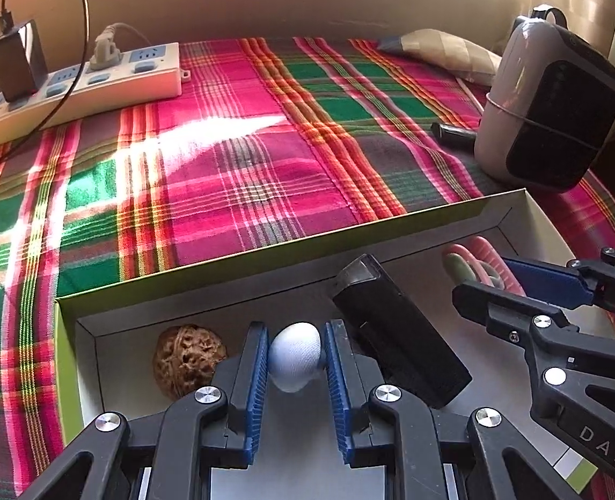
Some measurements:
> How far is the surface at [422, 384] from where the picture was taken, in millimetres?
Roughly 108 millimetres from the viewpoint.
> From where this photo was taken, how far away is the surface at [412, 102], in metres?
The surface at [412, 102] sits about 0.281 metres away.
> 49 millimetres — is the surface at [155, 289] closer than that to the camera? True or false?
False.
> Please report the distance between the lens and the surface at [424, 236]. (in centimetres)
About 15.6 centimetres from the camera.
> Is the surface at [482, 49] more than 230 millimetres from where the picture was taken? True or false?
True.
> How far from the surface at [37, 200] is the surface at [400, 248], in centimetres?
It comes to 21.8 centimetres.
